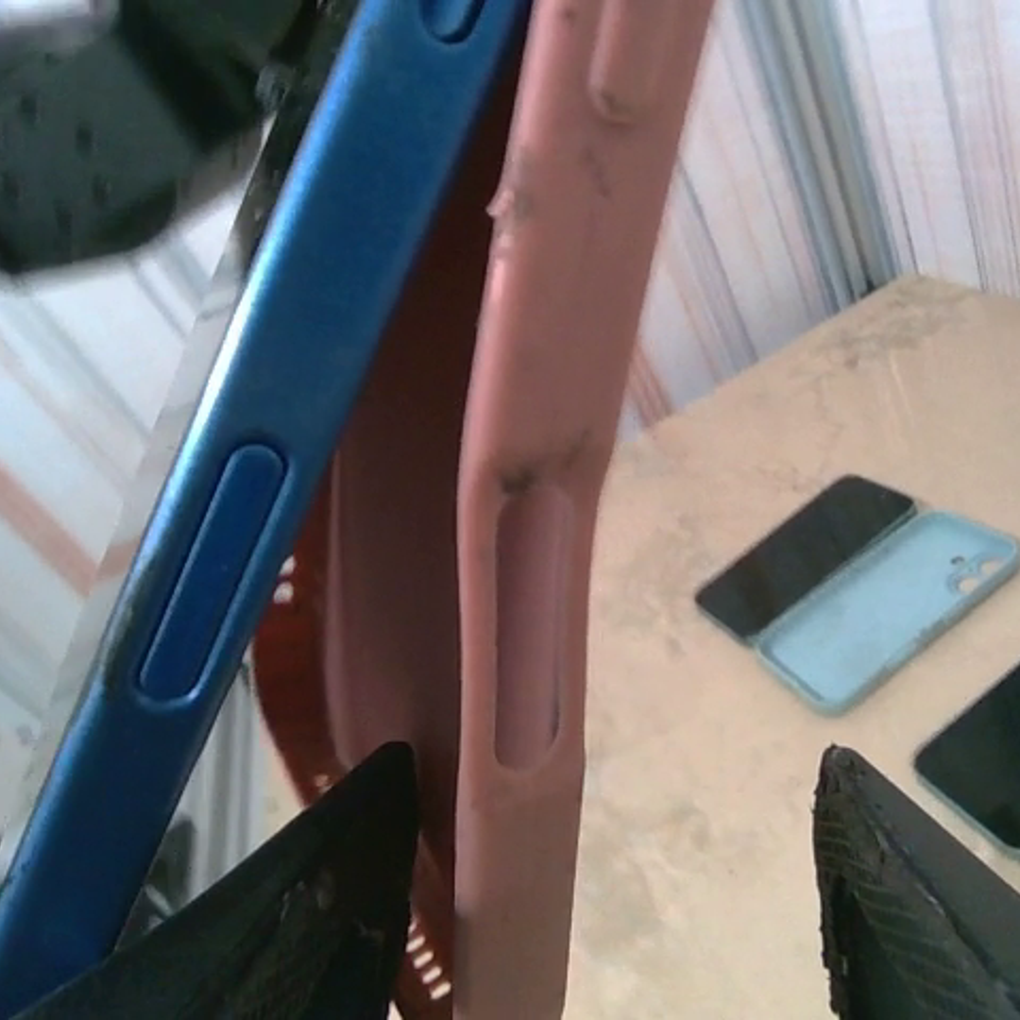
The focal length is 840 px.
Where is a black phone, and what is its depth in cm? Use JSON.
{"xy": [808, 557], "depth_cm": 53.8}
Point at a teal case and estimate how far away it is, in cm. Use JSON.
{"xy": [893, 606], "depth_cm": 48.0}
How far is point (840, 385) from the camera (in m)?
0.701
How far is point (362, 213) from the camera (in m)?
0.070
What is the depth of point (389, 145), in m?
0.069
